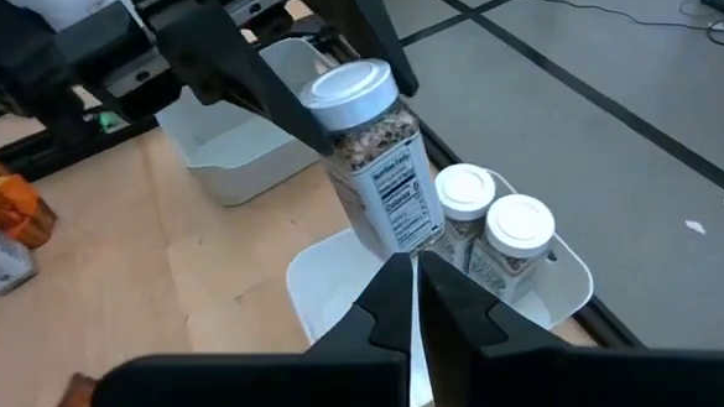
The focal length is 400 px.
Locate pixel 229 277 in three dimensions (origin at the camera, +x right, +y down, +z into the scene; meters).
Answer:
(-0.133, 0.075, 0.407)

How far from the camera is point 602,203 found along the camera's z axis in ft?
4.385

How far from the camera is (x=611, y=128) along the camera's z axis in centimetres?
152.7

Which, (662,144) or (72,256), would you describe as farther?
(662,144)

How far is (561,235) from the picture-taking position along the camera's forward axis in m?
1.288

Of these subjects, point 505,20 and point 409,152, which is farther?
point 505,20

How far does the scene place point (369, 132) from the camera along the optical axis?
178mm

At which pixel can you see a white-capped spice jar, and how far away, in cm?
(376, 161), 18.1 cm

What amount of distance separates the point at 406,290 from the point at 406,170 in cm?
11.9

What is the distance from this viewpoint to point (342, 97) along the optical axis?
0.167m

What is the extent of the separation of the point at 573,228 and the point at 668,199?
0.347 metres

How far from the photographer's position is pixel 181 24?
16.0cm

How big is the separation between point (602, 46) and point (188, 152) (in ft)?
6.604

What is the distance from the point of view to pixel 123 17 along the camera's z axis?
0.160m

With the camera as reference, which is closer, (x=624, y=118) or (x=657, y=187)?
(x=657, y=187)

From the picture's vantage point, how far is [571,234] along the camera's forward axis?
4.223 ft

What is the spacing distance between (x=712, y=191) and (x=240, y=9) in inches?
65.49

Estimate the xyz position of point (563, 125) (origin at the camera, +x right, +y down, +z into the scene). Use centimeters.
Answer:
(80.5, -31.1, 156.9)
